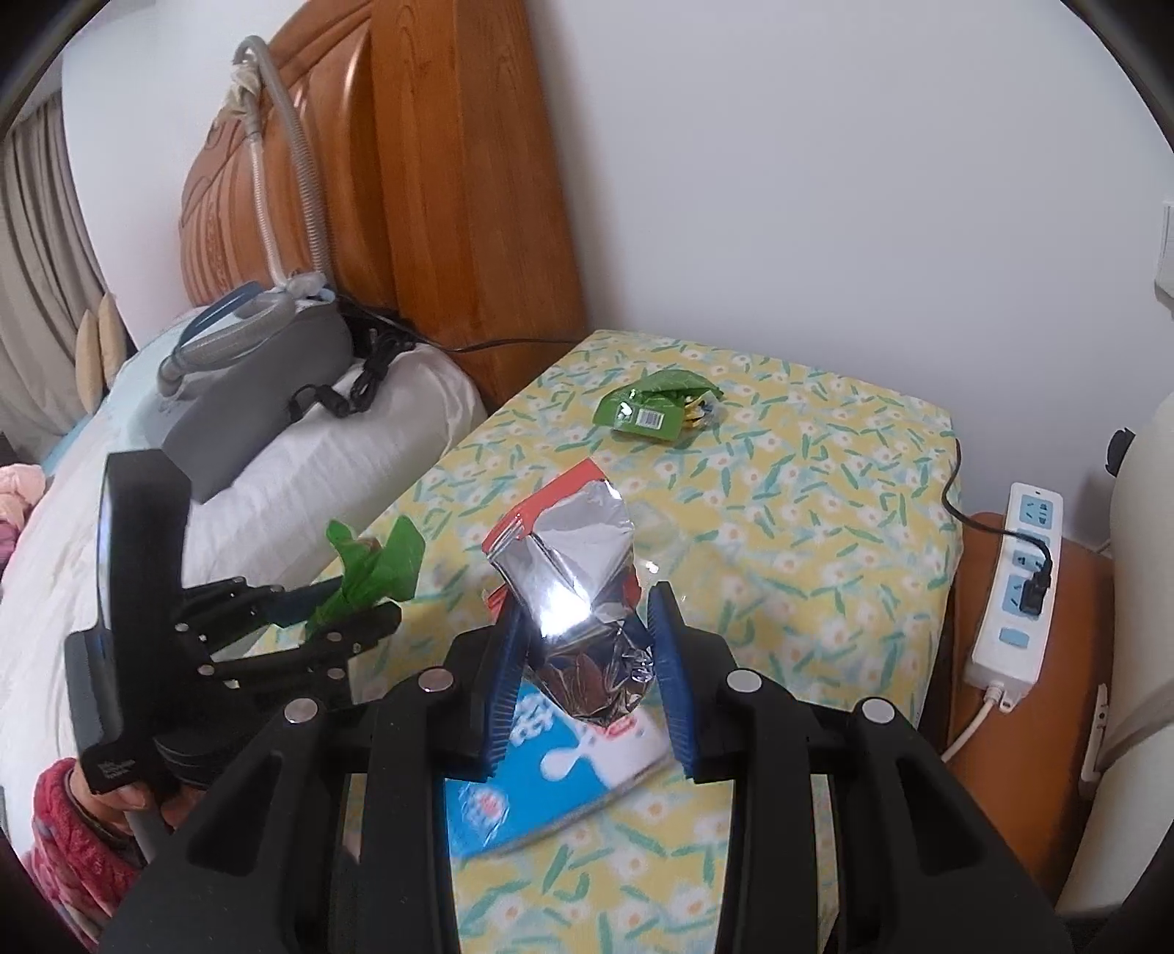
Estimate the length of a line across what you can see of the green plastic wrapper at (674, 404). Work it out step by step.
True span ≈ 8.3 cm
Edge pixels: (611, 391), (713, 413)
Span in pixels = √((713 - 611)² + (413 - 391)²) = 104 px
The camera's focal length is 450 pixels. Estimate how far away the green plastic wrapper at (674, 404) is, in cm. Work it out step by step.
Distance from the camera = focal length × true span / span in pixels = 450 × 8.3 / 104 = 35.9 cm
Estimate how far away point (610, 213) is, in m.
0.422
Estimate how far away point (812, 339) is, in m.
0.389
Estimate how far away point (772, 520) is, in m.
0.279
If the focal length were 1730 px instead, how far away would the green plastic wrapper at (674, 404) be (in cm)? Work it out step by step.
Distance from the camera = focal length × true span / span in pixels = 1730 × 8.3 / 104 = 138.1 cm
